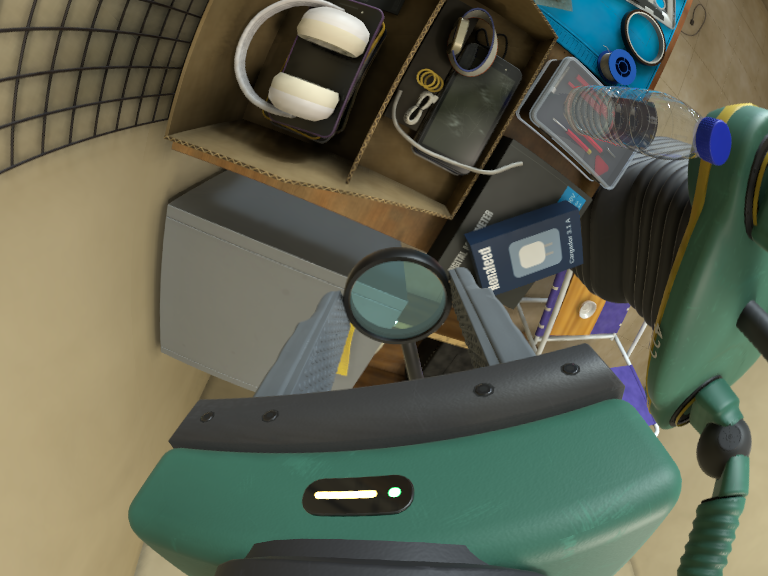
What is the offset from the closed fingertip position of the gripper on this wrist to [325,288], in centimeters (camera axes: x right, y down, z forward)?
(-9.9, -0.6, 31.3)

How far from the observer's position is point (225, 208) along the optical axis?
0.482 m

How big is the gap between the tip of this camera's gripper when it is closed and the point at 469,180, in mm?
232

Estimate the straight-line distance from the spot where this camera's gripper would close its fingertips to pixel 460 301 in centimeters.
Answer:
5.3

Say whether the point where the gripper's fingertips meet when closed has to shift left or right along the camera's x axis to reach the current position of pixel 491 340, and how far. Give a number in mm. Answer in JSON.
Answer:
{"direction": "right", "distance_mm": 27}

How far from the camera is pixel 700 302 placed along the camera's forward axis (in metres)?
0.240

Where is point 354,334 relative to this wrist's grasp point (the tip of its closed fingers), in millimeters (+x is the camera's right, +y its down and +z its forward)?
(-59, 74, 363)

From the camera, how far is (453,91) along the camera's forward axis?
30.2 cm

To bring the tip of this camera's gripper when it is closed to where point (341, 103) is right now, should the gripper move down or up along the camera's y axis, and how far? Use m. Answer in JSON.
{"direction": "up", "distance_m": 0.178}

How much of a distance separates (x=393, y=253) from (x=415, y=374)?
92 mm

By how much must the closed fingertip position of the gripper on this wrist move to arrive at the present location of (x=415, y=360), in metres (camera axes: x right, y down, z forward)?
(0.013, 0.041, 0.021)

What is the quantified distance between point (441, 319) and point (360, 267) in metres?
0.057

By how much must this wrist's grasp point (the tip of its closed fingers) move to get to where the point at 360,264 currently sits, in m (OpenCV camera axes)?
(-0.020, -0.019, -0.014)

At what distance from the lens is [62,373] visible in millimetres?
253

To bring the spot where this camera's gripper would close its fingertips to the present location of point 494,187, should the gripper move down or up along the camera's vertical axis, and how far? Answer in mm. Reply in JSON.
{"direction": "up", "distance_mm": 121}

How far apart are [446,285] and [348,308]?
0.185 feet

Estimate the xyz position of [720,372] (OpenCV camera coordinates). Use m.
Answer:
(0.570, 0.143, 0.317)

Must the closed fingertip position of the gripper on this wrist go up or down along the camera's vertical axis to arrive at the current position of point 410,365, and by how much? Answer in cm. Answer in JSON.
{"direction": "down", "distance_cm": 4.5}

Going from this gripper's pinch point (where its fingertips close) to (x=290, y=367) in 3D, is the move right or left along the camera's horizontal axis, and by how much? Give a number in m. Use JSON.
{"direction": "left", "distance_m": 0.042}

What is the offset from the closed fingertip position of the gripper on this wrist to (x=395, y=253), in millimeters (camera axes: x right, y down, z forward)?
(-2, -24, -20)
